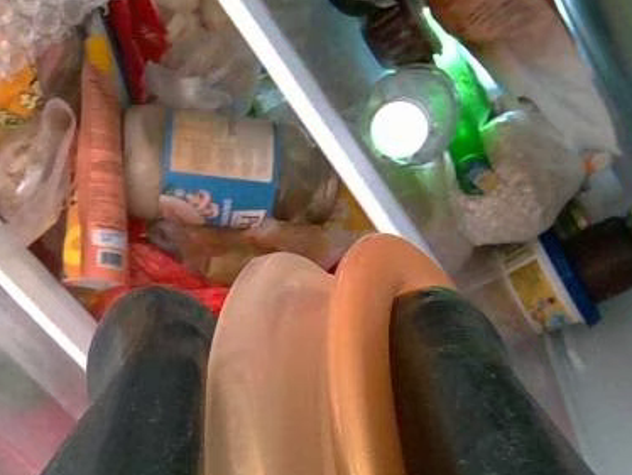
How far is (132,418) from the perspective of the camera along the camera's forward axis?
6.8 centimetres

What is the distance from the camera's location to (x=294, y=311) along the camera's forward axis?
0.09 m

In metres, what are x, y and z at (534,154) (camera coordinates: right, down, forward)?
(0.183, -0.068, 0.611)

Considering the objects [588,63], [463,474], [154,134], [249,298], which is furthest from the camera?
[588,63]

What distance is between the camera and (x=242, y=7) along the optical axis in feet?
1.02

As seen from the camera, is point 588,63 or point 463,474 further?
point 588,63

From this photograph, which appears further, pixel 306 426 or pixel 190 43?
pixel 190 43

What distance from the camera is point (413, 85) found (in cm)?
40.2

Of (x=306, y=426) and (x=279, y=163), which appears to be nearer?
(x=306, y=426)

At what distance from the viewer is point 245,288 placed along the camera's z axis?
97 mm

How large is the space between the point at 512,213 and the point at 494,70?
4.79 inches

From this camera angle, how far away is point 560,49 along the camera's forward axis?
0.58m

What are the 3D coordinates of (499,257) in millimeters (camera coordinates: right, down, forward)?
(165, 20, 644)

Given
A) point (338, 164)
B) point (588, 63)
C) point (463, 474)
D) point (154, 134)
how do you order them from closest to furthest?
1. point (463, 474)
2. point (338, 164)
3. point (154, 134)
4. point (588, 63)

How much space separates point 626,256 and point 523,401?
23.87 inches

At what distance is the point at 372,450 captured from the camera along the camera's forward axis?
0.07 m

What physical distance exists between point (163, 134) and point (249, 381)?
0.45m

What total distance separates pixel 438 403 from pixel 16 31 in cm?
24.6

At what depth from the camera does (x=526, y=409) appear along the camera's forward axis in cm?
6.8

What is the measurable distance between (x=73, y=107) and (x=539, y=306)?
43.3 cm

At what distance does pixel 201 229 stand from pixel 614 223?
36.4 cm

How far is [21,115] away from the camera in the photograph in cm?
41.8

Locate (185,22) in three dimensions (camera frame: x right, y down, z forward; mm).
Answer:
(-101, -164, 538)
